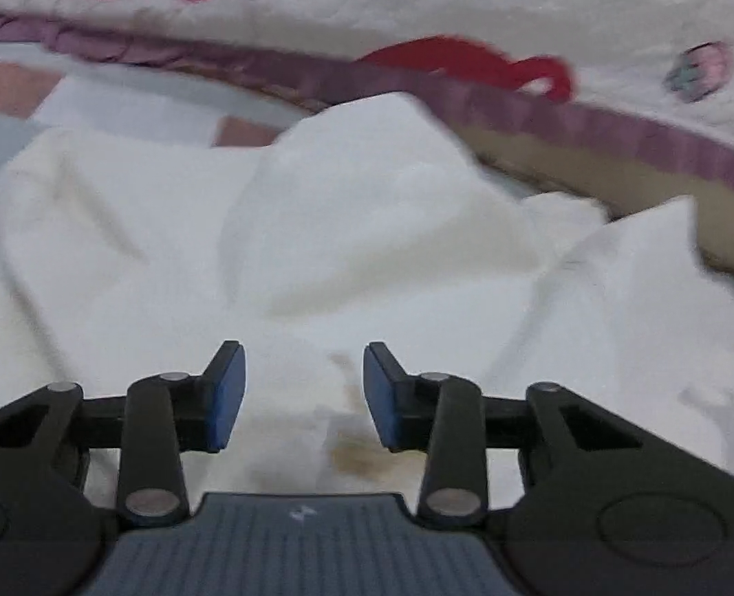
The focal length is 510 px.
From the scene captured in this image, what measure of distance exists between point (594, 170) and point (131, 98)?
0.434 m

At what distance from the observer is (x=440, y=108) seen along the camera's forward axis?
427 mm

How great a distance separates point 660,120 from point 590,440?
458 millimetres

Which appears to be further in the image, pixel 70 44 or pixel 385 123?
pixel 70 44

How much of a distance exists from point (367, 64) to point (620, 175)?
11.29 inches

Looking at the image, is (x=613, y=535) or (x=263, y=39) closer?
(x=613, y=535)

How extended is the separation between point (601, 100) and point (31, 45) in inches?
19.98

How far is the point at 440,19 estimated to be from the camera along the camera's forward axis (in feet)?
1.185

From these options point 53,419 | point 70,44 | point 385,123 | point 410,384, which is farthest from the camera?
point 70,44

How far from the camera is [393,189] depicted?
27.3 centimetres

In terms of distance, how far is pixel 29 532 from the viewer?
4.9 cm

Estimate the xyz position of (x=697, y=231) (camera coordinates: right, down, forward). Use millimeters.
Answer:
(419, -68, 549)

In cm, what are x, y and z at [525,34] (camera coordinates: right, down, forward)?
(13.7, -21.0, 37.1)

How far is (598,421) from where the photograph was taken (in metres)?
0.090

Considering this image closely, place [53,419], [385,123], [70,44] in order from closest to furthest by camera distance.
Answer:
[53,419], [385,123], [70,44]

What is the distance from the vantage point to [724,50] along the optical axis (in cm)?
36.5

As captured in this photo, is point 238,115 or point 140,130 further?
point 238,115

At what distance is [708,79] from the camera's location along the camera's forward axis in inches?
15.34

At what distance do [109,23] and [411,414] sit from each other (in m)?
0.409

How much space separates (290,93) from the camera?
1.347 ft

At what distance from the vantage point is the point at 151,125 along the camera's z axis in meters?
0.331

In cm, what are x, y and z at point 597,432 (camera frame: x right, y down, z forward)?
(4.4, 2.6, 8.9)

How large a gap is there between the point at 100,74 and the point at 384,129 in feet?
0.778
